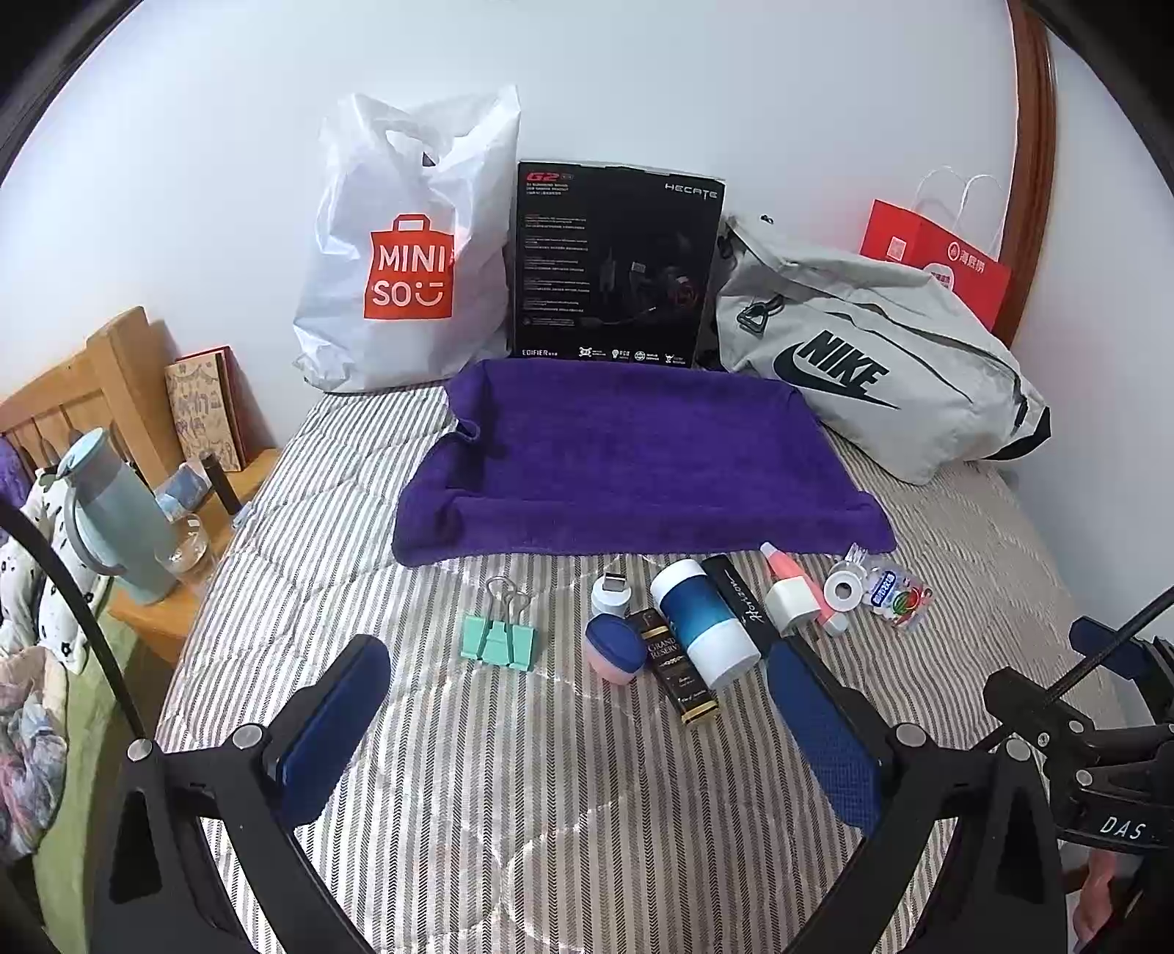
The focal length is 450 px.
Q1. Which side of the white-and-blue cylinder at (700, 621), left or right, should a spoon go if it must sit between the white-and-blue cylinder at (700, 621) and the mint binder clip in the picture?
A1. left

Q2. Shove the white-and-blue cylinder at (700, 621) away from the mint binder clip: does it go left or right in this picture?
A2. right

